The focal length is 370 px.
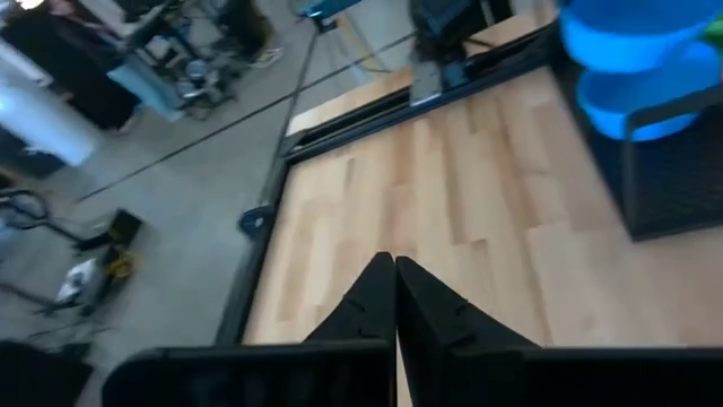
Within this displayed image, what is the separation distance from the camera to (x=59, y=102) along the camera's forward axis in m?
4.582

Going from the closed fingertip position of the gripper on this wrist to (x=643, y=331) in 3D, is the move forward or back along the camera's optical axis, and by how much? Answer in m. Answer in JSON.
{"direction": "forward", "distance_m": 0.192}

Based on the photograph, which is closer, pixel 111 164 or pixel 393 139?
pixel 393 139

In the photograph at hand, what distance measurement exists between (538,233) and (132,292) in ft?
9.751

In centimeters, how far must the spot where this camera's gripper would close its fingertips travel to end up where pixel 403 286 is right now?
2.5

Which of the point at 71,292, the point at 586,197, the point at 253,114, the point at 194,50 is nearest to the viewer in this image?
the point at 586,197

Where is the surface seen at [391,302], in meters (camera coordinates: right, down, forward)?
(0.005, 0.019, 0.074)

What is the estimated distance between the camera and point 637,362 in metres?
0.036

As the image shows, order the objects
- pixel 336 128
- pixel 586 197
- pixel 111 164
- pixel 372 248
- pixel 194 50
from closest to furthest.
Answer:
pixel 586 197
pixel 372 248
pixel 336 128
pixel 194 50
pixel 111 164

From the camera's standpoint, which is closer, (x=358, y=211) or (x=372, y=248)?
(x=372, y=248)

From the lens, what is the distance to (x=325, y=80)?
124.79 inches

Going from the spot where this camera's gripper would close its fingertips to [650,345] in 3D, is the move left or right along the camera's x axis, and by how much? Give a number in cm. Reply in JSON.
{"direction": "right", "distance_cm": 23.2}

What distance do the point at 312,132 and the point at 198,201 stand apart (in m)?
2.548

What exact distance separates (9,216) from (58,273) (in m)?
0.750

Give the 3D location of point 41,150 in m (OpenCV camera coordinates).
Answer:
(-4.185, -0.724, 4.681)

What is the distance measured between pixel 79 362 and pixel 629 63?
294.9 cm

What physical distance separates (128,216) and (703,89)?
12.113 ft

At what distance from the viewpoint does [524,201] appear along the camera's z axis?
1.418ft

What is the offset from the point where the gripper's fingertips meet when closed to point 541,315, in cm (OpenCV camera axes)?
(16.0, 8.6, 24.0)

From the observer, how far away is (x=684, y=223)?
331 millimetres

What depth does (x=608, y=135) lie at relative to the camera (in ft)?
1.373

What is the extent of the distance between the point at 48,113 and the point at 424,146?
572.3cm

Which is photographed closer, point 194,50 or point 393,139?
point 393,139

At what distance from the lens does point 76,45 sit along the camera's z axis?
390.5cm

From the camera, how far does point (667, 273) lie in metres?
0.318

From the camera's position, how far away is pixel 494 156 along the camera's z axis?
49.9 cm

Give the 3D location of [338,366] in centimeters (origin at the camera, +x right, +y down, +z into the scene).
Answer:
(-0.3, 1.6, 3.6)
